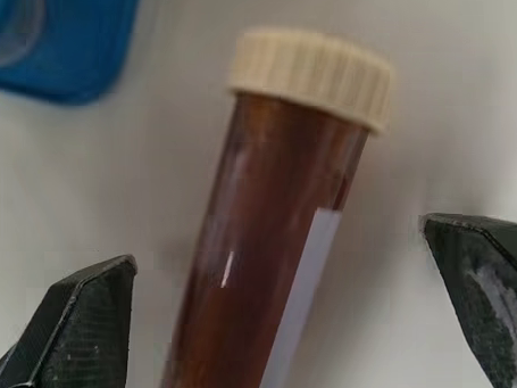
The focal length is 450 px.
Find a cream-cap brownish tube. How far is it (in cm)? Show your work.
Pixel: (331, 74)
Opposite edges: (236, 49), (388, 95)
Size in the image = sqrt((388 - 236)^2 + (95 - 49)^2) = 159 px
Physical size: about 3.0 cm
Distance = focal length * physical size / size in the image = 450 * 3.0 / 159 = 8.5 cm
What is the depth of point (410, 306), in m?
0.104
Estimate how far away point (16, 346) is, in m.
0.067
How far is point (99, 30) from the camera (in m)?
0.103
